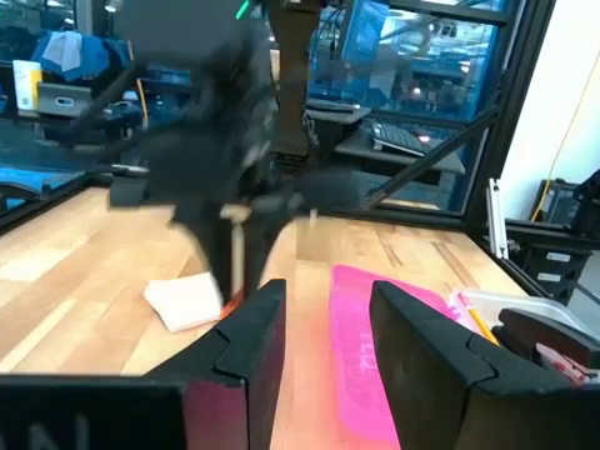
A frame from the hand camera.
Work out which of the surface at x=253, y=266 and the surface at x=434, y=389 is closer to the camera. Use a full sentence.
Measured from the camera, the closer of the surface at x=253, y=266 and the surface at x=434, y=389 is the surface at x=434, y=389.

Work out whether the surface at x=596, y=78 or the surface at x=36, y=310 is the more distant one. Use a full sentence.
Out of the surface at x=596, y=78 and the surface at x=36, y=310, the one further from the camera is the surface at x=596, y=78.

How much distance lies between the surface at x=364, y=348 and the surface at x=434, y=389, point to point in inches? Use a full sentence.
The distance of the surface at x=364, y=348 from the surface at x=434, y=389 is about 13.2 inches.

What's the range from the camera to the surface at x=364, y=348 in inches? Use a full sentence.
In camera coordinates, the surface at x=364, y=348 has a depth of 15.3 inches.

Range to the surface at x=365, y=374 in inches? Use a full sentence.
Looking through the camera, the surface at x=365, y=374 is about 13.9 inches away.

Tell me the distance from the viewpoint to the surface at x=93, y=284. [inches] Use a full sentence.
The distance between the lens and the surface at x=93, y=284 is 17.2 inches.

